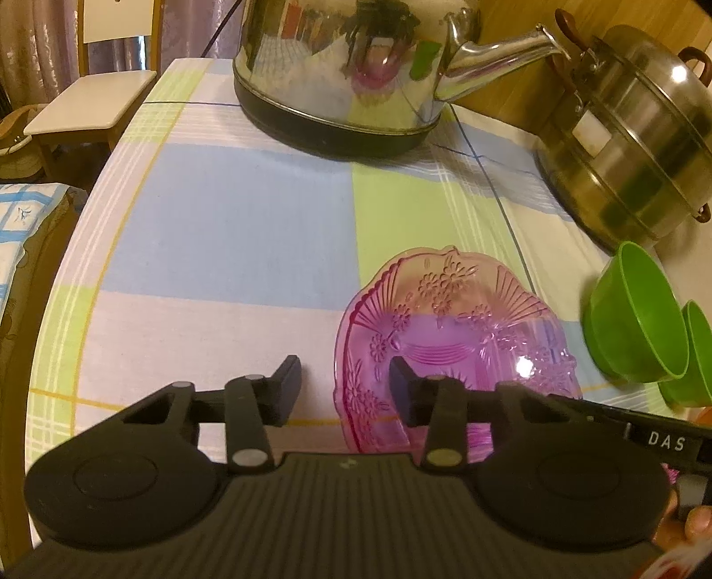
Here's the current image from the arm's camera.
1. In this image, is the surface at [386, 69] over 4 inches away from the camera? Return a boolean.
True
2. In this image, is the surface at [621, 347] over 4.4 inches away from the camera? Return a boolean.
True
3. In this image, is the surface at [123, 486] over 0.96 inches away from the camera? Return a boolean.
True
